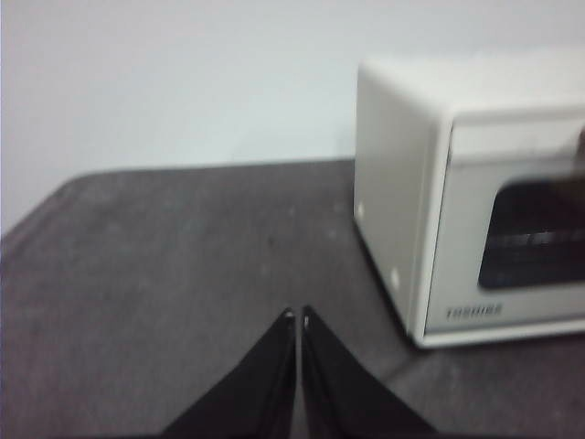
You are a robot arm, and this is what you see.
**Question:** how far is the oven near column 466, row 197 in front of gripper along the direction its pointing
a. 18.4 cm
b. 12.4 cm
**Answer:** b. 12.4 cm

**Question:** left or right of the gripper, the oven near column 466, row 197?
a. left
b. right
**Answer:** b. right

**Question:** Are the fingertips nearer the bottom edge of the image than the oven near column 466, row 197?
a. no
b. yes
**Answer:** b. yes

